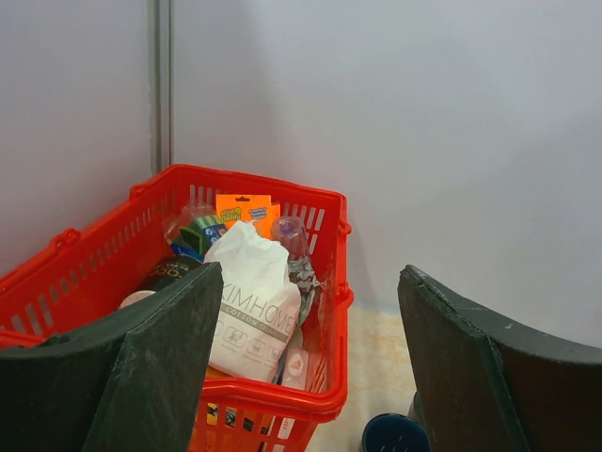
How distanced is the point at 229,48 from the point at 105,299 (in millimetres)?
422

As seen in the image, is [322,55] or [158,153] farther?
[158,153]

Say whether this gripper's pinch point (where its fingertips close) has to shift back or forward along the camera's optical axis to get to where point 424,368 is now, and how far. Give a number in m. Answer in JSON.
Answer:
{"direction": "back", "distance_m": 0.036}

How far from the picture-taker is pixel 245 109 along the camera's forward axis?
63.1 cm

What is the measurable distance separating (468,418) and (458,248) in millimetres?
667

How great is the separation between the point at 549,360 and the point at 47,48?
0.514 metres

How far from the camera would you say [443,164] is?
632 mm

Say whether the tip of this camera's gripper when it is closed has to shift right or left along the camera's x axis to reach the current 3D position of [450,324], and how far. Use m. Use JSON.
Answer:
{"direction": "right", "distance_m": 0.035}

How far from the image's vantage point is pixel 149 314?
0.304 feet

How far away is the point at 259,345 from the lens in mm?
398

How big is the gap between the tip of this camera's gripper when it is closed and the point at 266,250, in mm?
301

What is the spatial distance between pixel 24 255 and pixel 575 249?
0.859m

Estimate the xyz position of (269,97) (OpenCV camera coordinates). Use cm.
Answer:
(-6.1, -21.7, 61.7)

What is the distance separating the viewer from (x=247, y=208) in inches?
24.12

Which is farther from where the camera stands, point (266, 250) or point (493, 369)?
point (266, 250)

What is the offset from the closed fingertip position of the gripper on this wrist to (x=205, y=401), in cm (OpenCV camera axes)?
(-7.5, 10.9, 11.8)

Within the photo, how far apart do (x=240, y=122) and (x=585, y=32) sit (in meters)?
0.539

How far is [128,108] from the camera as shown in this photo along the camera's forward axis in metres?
0.561

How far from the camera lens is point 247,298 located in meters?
0.399

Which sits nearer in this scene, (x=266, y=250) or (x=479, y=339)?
(x=479, y=339)

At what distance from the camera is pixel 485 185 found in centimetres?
63.9

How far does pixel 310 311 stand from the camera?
0.580 meters

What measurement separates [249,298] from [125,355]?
1.085 feet

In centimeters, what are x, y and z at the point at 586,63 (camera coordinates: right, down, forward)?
(41.6, -24.2, 54.0)

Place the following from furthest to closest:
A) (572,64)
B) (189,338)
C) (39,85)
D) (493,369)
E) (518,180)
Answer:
(518,180) → (572,64) → (39,85) → (189,338) → (493,369)

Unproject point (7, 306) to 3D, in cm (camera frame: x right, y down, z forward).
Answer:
(-26.2, 7.0, 31.9)

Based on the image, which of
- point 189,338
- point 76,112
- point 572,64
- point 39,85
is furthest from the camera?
point 572,64
